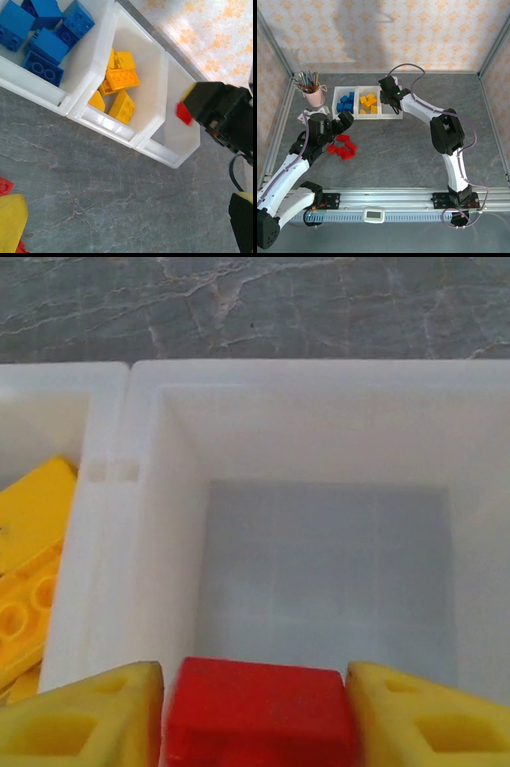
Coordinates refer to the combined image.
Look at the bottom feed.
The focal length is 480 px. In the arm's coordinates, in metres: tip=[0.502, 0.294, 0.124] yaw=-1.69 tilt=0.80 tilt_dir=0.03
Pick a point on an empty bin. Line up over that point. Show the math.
Empty bin: pixel (348, 379)
Spot straight below the gripper: (255, 684)
Gap right in the picture ~ 0.023 m
Gap up in the picture ~ 0.077 m
Picture right, in the arm's axes = (cos(yaw), sin(yaw)) = (cos(-1.69), sin(-1.69)) = (-0.119, -0.993)
Picture up, in the arm's axes = (-sin(yaw), cos(yaw)) = (0.993, -0.119)
Move = gap right * picture right + gap up * picture up = 0.023 * (-0.119, -0.993) + 0.077 * (0.993, -0.119) = (0.074, -0.032) m
Goal = tip + move = (0.502, 0.294) + (0.074, -0.032) = (0.576, 0.262) m
Distance to move = sqrt(0.074**2 + (-0.032)**2) = 0.081 m
Lined up already (within 0.02 m)? 0.081 >= 0.02, so no
